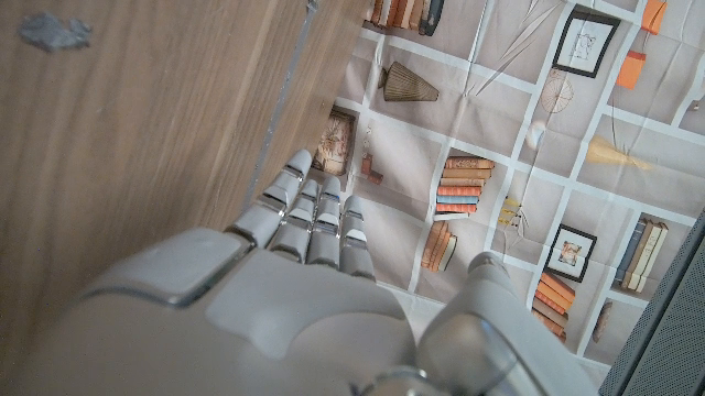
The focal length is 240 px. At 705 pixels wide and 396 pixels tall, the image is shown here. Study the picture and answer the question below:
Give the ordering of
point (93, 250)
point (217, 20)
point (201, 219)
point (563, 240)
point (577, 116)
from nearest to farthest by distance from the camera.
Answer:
1. point (93, 250)
2. point (217, 20)
3. point (201, 219)
4. point (577, 116)
5. point (563, 240)

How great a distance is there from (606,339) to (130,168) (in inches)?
36.95

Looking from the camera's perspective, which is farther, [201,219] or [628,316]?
[628,316]

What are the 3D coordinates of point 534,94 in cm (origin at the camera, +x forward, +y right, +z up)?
(52.8, 38.4, 22.5)

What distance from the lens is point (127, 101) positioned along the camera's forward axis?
0.130 metres

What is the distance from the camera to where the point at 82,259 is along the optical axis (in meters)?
0.139

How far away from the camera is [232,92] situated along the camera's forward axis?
0.686ft

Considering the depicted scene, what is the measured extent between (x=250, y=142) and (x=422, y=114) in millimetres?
404

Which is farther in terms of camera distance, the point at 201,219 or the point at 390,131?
the point at 390,131

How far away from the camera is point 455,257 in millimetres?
584

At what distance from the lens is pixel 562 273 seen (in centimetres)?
58.6

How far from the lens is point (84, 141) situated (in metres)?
0.118

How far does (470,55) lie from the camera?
52.2 cm

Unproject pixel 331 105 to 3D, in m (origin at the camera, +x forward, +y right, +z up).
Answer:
(0.525, -0.056, 0.202)

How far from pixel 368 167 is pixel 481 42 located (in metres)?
0.340

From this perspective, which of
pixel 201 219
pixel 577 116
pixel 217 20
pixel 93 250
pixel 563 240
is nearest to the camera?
pixel 93 250

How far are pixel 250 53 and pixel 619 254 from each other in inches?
32.46

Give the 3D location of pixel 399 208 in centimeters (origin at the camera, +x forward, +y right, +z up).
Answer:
(57.8, 10.0, -0.4)

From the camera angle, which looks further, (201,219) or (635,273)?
(635,273)

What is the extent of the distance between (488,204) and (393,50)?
1.259 ft

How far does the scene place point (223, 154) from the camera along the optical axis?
0.227 metres

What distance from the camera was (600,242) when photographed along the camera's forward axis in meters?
0.570

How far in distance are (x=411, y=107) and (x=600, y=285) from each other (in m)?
0.600
